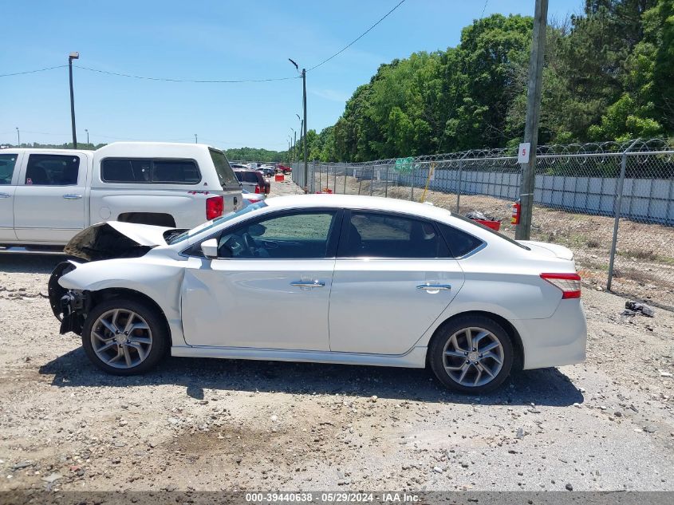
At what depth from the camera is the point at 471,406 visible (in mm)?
4492

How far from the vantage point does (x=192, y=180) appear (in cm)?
888

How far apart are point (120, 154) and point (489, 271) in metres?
6.68

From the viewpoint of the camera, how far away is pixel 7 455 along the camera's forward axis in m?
3.51

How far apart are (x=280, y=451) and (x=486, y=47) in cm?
4948

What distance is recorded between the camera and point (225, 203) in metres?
8.97

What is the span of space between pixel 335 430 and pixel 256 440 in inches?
22.9

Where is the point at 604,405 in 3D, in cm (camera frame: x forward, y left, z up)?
(465, -225, -129)

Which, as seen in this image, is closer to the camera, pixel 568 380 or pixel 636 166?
pixel 568 380

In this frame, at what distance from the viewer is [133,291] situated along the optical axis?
482 centimetres

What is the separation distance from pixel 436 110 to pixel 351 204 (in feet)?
176

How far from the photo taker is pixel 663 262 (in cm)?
1386

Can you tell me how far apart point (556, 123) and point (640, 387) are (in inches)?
1307

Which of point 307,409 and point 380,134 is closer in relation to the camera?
point 307,409

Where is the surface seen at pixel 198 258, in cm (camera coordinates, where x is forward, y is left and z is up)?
(476, 120, -5)

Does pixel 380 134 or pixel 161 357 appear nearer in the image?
pixel 161 357

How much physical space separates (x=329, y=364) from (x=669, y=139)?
2210cm

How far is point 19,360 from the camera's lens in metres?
5.10

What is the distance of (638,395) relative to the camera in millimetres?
4887

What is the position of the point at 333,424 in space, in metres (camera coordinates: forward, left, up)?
(4.11, 0.02, -1.28)

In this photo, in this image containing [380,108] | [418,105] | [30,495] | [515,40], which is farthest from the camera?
[380,108]

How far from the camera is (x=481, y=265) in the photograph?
15.2ft

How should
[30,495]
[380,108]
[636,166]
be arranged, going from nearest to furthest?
[30,495] < [636,166] < [380,108]
